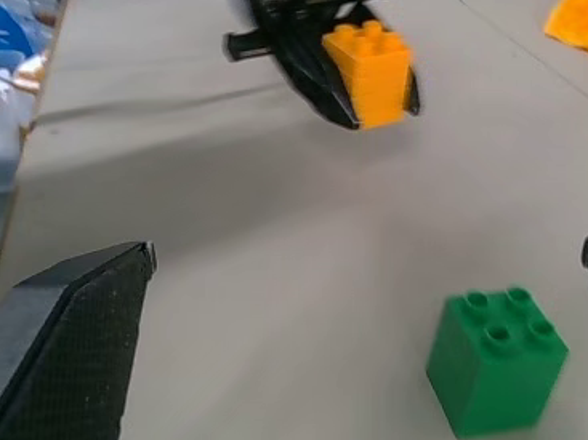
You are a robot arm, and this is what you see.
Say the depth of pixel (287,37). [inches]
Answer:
13.1 inches.
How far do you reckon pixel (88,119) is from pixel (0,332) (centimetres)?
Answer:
32.1 centimetres.
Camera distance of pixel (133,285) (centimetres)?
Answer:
9.4 centimetres.
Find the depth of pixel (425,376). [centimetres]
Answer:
23.1 centimetres.
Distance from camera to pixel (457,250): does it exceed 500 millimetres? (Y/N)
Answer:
N.
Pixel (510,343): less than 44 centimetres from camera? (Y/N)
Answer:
Y.
